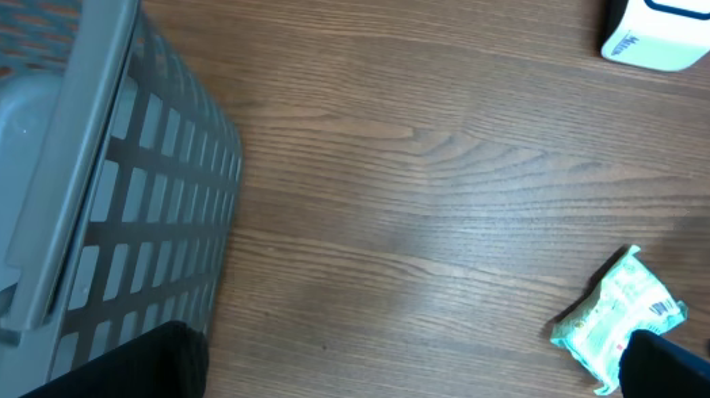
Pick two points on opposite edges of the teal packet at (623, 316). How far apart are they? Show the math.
True size ~ 10.0 cm
Endpoints: (580, 360), (658, 282)
Size in the image = sqrt((658 - 580)**2 + (360 - 282)**2) = 110 px
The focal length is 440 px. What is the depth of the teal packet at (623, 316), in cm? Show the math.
Distance from the camera = focal length * true size / size in the image = 440 * 10.0 / 110 = 40.0 cm
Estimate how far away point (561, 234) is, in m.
0.423
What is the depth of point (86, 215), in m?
0.148
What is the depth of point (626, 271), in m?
0.398
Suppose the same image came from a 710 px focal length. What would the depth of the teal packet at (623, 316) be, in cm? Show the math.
Distance from the camera = focal length * true size / size in the image = 710 * 10.0 / 110 = 64.5 cm
